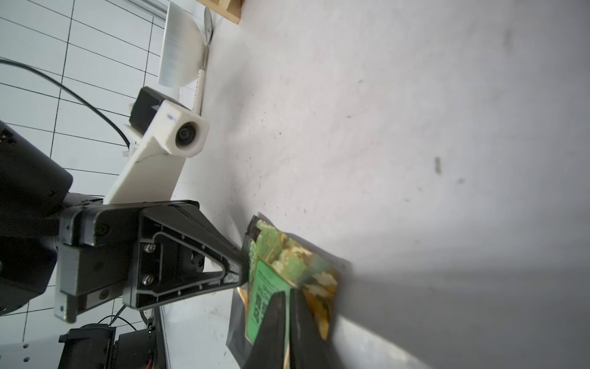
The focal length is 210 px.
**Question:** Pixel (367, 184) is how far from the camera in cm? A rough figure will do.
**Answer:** 8cm

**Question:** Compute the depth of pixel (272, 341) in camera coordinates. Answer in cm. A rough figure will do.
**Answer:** 6cm

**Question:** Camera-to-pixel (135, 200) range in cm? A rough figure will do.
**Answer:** 15cm

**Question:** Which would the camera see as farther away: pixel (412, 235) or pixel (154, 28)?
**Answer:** Pixel (154, 28)

